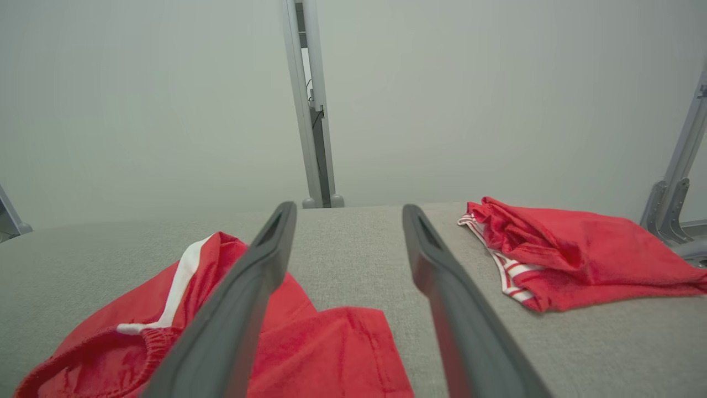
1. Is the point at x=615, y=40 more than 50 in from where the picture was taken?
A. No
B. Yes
A
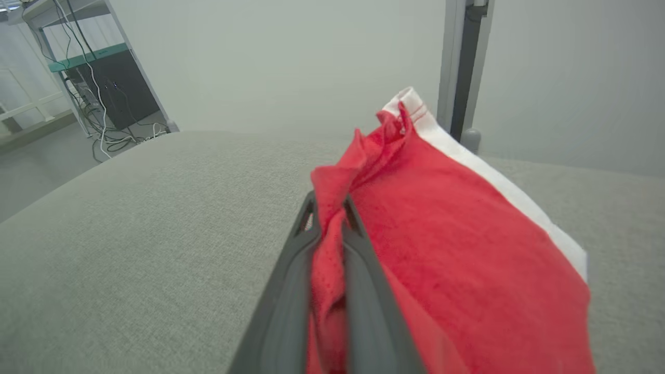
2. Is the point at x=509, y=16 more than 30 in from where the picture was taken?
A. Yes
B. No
B
